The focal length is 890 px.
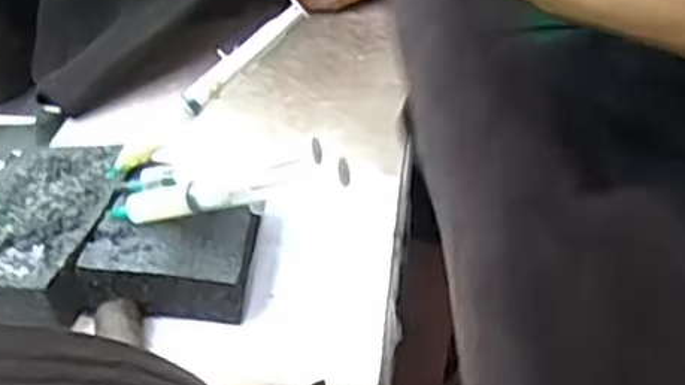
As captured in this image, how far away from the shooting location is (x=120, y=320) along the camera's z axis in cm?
46.7

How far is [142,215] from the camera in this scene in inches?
19.66

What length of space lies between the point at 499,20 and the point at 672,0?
19.3 cm

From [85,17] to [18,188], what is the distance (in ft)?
0.837

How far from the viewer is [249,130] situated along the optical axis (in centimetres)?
62.1

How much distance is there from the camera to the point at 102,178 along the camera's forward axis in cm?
53.9

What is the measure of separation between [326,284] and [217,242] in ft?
0.439

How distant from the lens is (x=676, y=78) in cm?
83.7

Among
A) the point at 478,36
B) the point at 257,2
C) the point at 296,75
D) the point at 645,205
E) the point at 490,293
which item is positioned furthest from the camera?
the point at 478,36

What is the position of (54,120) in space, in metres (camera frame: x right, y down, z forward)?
(-0.247, -0.062, 0.763)

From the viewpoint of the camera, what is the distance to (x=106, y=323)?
469mm

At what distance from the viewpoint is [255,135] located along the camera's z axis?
62.1 centimetres

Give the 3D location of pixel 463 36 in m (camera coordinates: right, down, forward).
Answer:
(0.115, -0.148, 0.834)

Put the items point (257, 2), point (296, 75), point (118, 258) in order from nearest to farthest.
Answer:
point (118, 258) < point (296, 75) < point (257, 2)

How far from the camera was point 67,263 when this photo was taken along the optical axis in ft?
1.577

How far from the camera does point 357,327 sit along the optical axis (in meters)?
0.603

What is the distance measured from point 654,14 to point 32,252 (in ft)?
1.536

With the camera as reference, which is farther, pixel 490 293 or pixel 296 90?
pixel 296 90

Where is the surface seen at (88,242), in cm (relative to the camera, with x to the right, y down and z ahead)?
(-13.9, 2.7, 49.5)

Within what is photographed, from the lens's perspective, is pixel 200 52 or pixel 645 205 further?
pixel 200 52

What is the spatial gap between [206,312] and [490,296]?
32.7 cm

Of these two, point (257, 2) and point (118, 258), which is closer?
point (118, 258)

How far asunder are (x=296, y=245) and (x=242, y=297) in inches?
5.11
